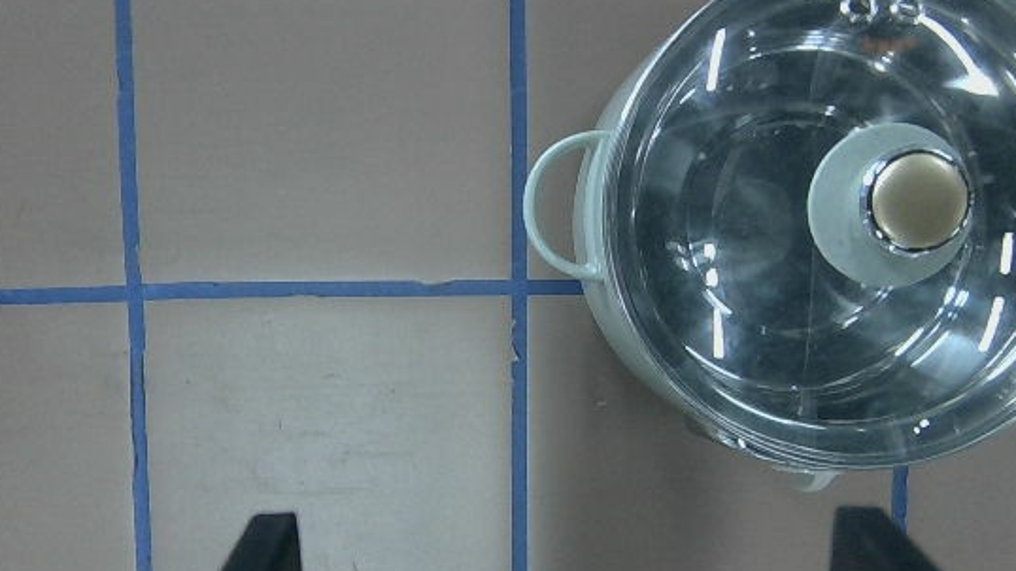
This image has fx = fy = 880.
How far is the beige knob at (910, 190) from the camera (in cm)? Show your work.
Actual span ~ 3.8 cm
Edges: (885, 166), (955, 235)
Apparent span = sqrt((955 - 885)**2 + (235 - 166)**2) = 98 px
Depth = focal length * actual span / apparent span = 880 * 3.8 / 98 = 34.1 cm
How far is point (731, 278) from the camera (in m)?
0.453
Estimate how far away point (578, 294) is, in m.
0.535
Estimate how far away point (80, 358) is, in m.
0.538
